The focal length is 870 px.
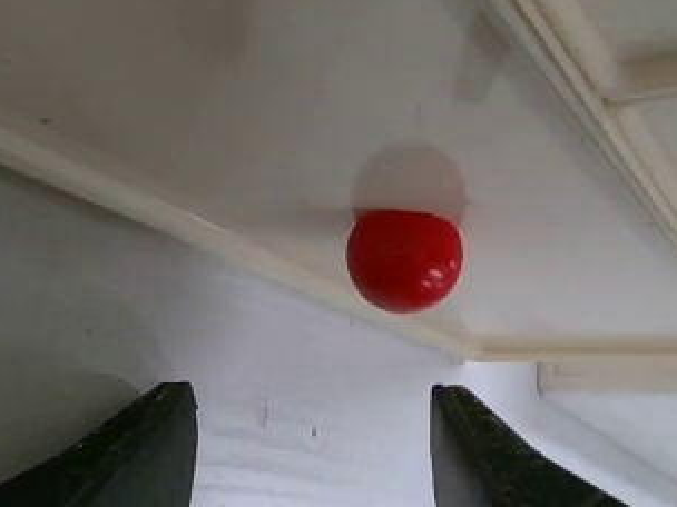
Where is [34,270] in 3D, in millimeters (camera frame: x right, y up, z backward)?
(-45, -3, -129)

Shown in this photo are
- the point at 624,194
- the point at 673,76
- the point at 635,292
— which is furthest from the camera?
the point at 635,292

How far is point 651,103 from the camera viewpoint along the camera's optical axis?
9.1 centimetres

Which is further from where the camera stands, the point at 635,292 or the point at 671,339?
the point at 671,339

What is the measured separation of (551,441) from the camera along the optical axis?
314mm

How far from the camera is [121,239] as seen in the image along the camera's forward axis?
14.4cm

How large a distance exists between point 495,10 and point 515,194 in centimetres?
5.1

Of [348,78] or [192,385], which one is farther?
[192,385]

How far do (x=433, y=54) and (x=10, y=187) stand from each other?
70 millimetres

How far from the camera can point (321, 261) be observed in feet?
0.557

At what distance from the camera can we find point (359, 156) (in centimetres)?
11.6

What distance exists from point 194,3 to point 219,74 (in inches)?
0.58

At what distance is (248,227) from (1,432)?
0.176ft

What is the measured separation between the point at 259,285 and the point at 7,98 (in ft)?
0.250

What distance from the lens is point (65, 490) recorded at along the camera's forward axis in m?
0.094

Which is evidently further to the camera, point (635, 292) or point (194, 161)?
point (635, 292)

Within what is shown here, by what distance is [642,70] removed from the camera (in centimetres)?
8.6

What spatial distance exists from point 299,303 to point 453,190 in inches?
2.72

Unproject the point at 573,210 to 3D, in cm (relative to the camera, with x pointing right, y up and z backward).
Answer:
(3.4, 0.6, -12.8)

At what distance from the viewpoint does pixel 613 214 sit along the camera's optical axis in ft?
0.420

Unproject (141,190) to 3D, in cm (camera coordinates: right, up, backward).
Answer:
(-3.1, 1.0, -13.7)

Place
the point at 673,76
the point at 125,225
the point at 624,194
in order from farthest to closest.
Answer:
the point at 125,225 > the point at 624,194 > the point at 673,76

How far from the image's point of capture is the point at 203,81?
99mm
